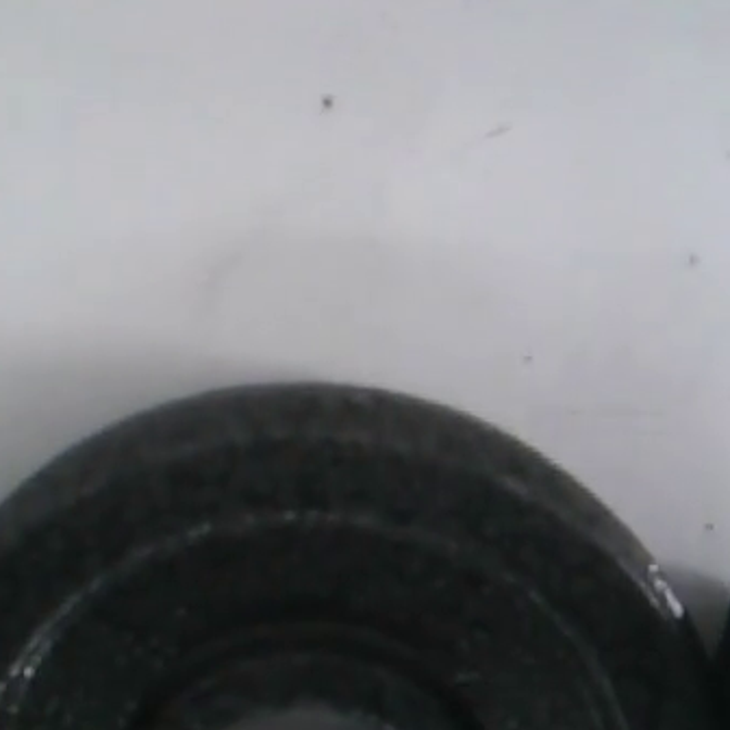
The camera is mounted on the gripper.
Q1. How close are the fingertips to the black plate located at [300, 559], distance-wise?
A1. 0.9 inches.

